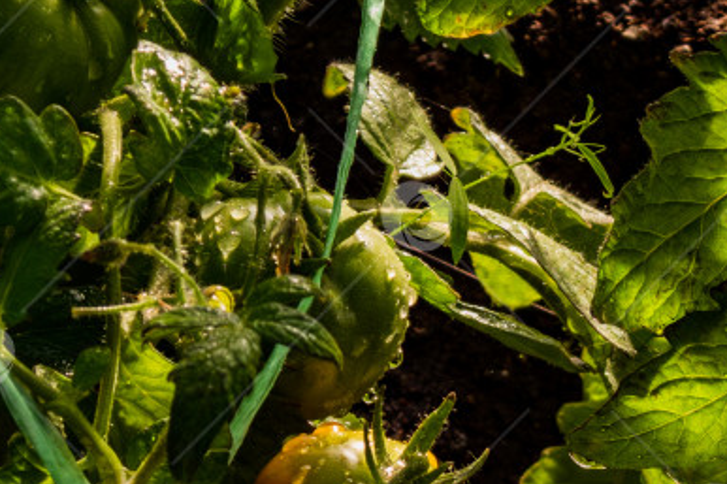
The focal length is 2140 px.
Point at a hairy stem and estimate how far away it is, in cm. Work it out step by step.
Position in the image: (112, 275)
Edges: (104, 437), (112, 110)
Size in the image = √((112 - 104)² + (437 - 110)²) = 327 px
Physical size ≈ 6.7 cm
Distance from the camera = focal length · physical size / size in the image = 2140 · 6.7 / 327 = 43.8 cm
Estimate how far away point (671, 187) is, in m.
0.48
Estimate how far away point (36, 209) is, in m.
0.41
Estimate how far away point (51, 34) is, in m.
0.46
